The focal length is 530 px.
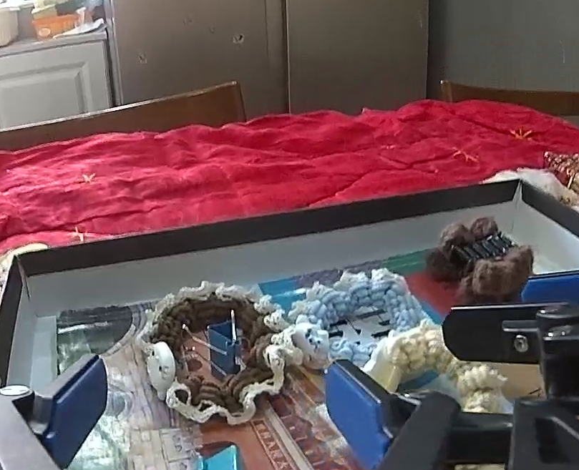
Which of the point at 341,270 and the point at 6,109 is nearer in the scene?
the point at 341,270

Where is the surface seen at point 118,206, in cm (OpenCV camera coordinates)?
(-12.6, -2.1, 38.0)

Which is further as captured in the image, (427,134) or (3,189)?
(427,134)

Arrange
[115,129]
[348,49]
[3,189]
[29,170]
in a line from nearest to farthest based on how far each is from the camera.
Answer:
1. [3,189]
2. [29,170]
3. [115,129]
4. [348,49]

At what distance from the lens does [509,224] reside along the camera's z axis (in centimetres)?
34.0

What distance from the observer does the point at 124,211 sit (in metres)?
0.375

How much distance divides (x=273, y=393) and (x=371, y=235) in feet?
0.415

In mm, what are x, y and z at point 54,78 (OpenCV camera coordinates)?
(-722, -494, 1495)

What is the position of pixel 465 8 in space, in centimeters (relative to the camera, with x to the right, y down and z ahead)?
(53.1, -65.6, 140.5)

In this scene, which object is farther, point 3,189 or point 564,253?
point 3,189

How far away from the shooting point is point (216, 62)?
1.320 meters

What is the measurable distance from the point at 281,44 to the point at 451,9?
0.551m

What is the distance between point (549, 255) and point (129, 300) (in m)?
0.255

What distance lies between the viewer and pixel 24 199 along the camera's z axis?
15.33 inches

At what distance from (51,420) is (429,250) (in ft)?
0.828

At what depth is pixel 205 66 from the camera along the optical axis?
1313mm

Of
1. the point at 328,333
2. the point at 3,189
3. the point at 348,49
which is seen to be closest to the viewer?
the point at 328,333

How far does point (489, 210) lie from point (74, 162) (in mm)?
354

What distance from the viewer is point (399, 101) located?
1.549 m

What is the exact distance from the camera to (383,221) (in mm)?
309

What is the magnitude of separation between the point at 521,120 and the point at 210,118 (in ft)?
1.317

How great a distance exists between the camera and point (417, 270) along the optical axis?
293 mm

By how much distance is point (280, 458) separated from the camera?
0.181 metres
